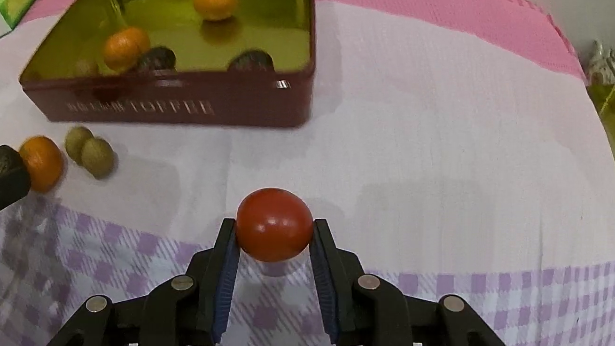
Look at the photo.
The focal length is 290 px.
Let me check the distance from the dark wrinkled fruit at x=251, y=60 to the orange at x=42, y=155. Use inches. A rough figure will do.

6

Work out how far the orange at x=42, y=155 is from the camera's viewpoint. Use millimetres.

155

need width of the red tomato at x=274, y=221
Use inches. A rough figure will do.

1

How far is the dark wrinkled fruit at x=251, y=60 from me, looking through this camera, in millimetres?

182

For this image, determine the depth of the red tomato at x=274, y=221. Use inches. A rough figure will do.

4

